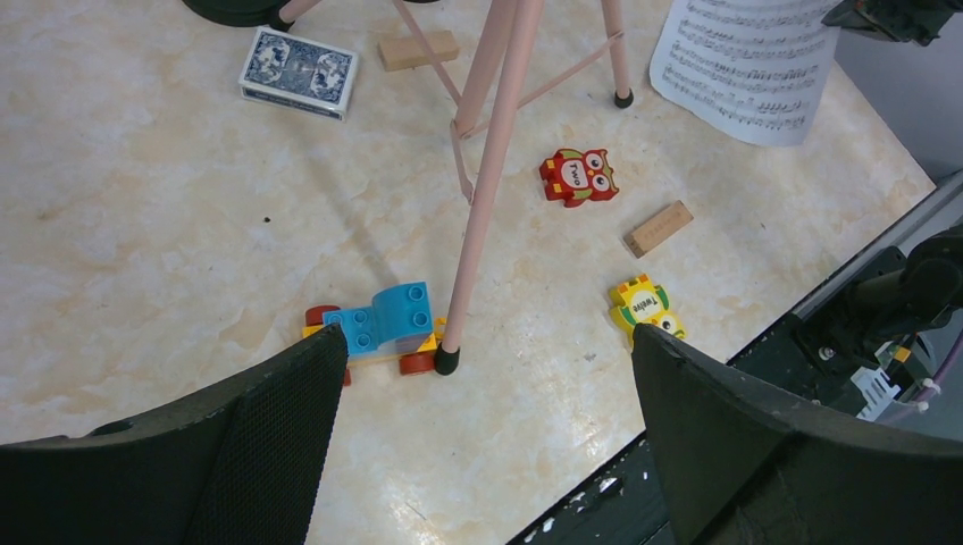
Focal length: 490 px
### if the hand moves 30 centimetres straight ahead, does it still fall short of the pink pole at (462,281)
No.

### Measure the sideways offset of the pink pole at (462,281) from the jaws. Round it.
Left by 2 centimetres.

